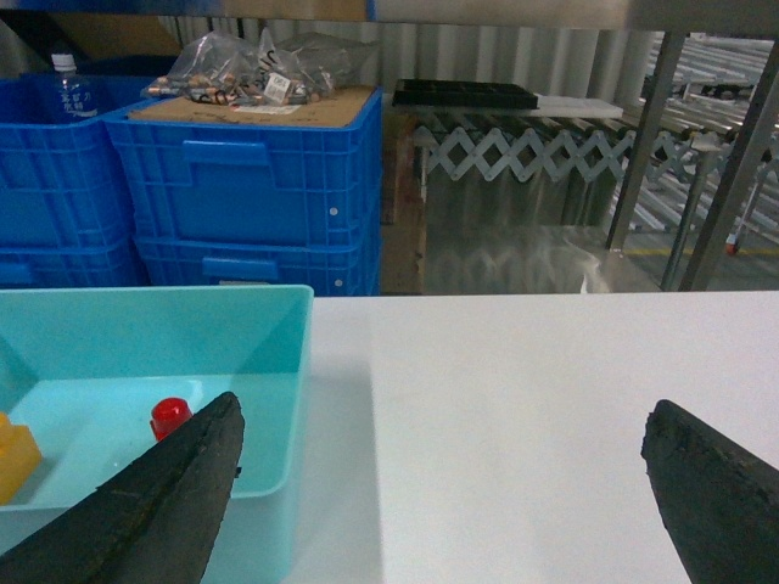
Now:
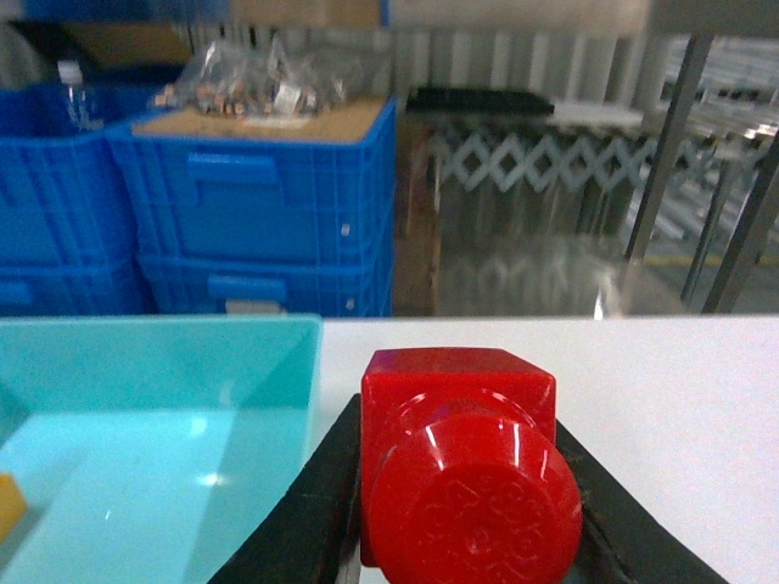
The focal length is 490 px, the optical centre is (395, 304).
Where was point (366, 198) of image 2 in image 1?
[354, 181]
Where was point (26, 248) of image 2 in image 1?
[26, 229]
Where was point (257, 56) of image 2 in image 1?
[247, 47]
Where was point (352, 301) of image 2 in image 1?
[340, 279]
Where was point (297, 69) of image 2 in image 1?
[286, 59]
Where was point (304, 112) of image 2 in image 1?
[294, 100]
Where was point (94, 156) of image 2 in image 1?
[92, 140]
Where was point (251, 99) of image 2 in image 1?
[242, 87]
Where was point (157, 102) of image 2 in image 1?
[151, 90]
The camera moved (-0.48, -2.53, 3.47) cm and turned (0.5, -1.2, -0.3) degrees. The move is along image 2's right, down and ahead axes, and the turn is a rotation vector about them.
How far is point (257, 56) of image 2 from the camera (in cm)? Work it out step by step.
In image 1: (247, 47)
Lens distortion: small
With the camera's turn undone = (247, 47) rotated by (-0.5, 1.2, 0.3) degrees = (260, 53)
Parallax in x = 260 - 257 = 3 px, too small to triangulate
Estimated depth ≈ 74.7 cm
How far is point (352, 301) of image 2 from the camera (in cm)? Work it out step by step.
In image 1: (340, 279)
Lens distortion: small
With the camera's turn undone = (340, 279) rotated by (-0.5, 1.2, 0.3) degrees = (351, 283)
Parallax in y = 283 - 301 = -18 px
Pixels from centre = 283 - 304 = -21 px
Depth = (focal length · move down - pixels from centre · move ahead) / parallax = (490 · (-2.53) - (-21) · 3.47) / (-18) = (-1239.7 - (-72.87)) / (-18) = -1166.83 / (-18) = 64.8 cm
